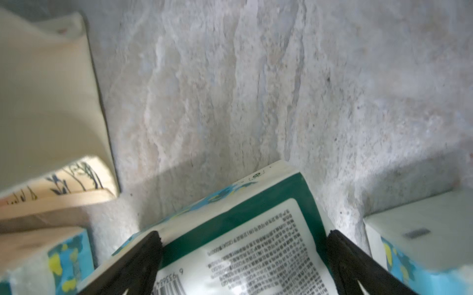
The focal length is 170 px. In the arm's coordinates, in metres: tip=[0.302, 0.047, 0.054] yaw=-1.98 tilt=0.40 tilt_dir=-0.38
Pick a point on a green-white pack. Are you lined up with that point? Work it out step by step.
Green-white pack: at (243, 229)
Spot straight below the gripper: (242, 240)
Error right in the picture ≈ 0.000 m
Error up in the picture ≈ 0.012 m
Picture right, in the arm's axes = (cos(yaw), sin(yaw)) = (cos(-1.98), sin(-1.98)) = (-0.398, -0.917)
Picture up, in the arm's axes = (-sin(yaw), cos(yaw)) = (0.917, -0.398)
Move = error right × picture right + error up × picture up = 0.000 × (-0.398, -0.917) + 0.012 × (0.917, -0.398) = (0.011, -0.005) m
Target = tip + move = (0.302, 0.047) + (0.011, -0.005) = (0.313, 0.042) m
Distance to move = √(0.011² + (-0.005)²) = 0.012 m
Lined up (within 0.02 m)? 0.012 < 0.02, so yes
